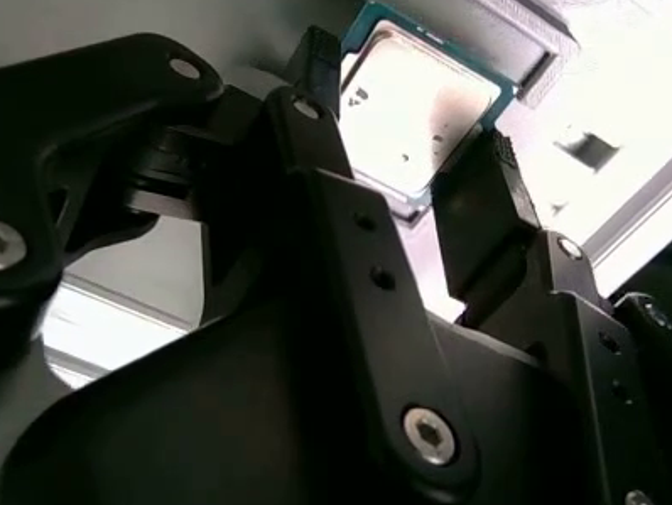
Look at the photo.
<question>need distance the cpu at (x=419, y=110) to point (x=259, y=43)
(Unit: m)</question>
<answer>0.041</answer>
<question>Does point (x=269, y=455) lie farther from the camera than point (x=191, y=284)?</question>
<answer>nope</answer>
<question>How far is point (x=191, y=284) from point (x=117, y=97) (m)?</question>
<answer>0.116</answer>
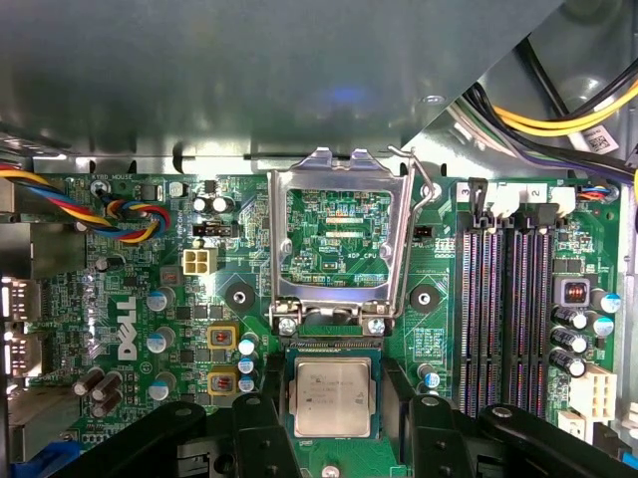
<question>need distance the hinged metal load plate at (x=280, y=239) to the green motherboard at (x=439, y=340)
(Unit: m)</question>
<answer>0.079</answer>
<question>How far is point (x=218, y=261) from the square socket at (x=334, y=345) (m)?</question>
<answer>0.057</answer>
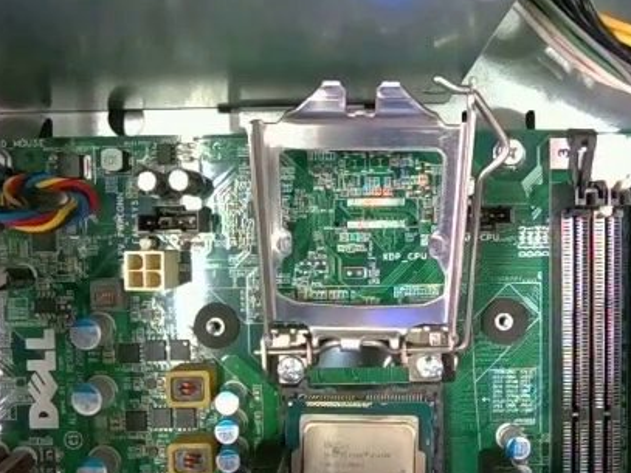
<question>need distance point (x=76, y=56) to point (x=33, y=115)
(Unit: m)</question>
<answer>0.059</answer>
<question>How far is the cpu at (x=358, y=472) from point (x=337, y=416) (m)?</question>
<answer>0.015</answer>
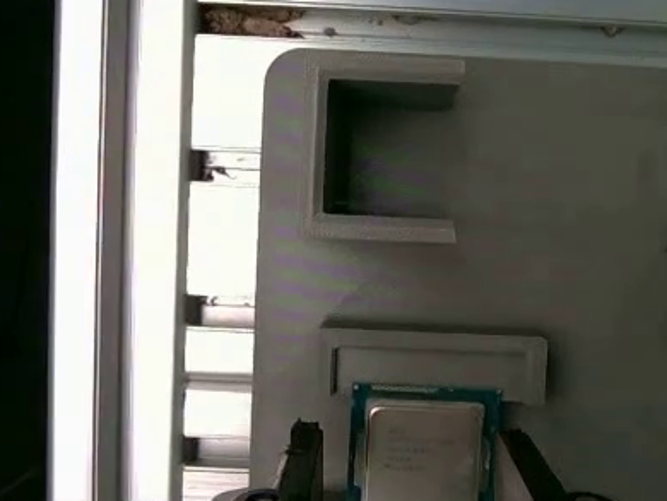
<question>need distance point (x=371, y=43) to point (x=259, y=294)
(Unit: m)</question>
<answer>0.076</answer>
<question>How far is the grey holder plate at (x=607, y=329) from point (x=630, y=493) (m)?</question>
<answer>0.046</answer>
